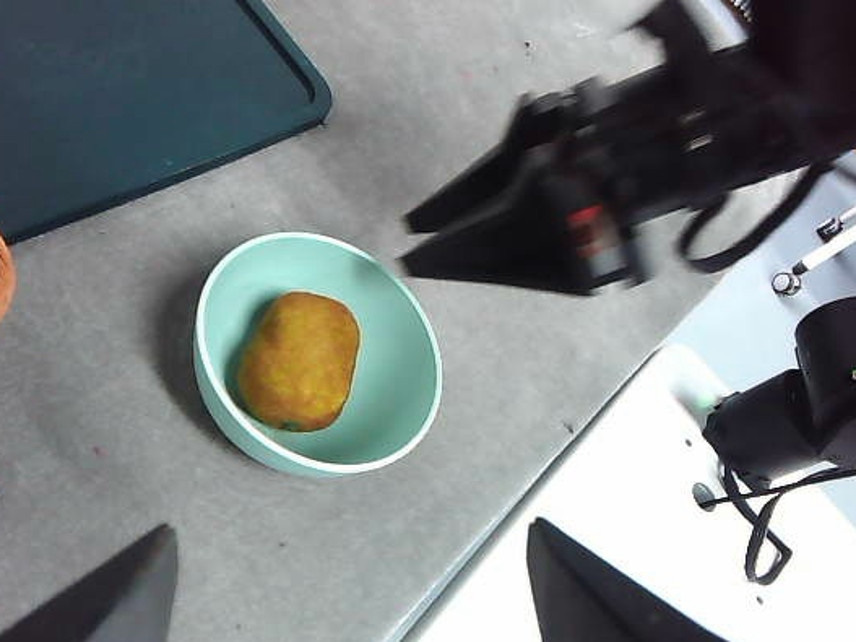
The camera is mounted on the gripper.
[request] Left or right: which lateral move takes the gripper away from the bowl at (387, 413)?
[reply] left
[request] Would the gripper's fingertips be short of the orange-brown oval fruit at (301, 351) after a 8.9 centimetres push forward? Yes or no?
[reply] Yes
[request] Which lateral side of the fingertips, as seen in the photo, is the orange-brown oval fruit at (301, 351) on?
[reply] left
